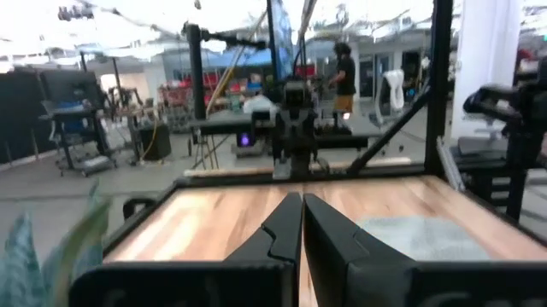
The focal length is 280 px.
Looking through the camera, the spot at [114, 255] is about 21.8in away.
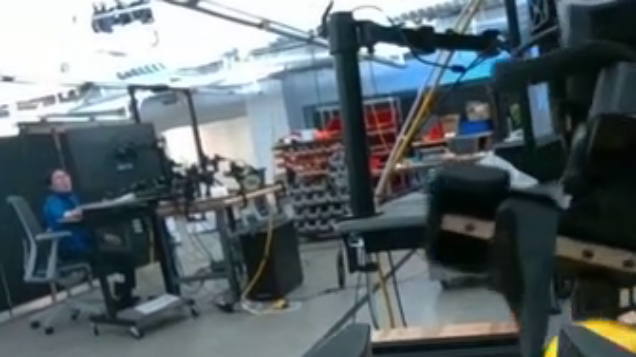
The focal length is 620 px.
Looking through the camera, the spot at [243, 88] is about 213.7in away.
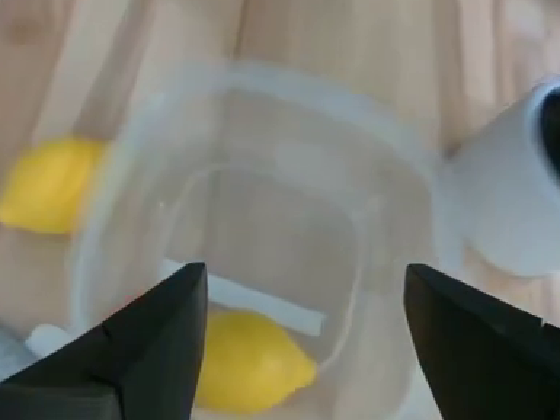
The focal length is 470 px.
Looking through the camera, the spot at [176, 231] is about 9.6in away.
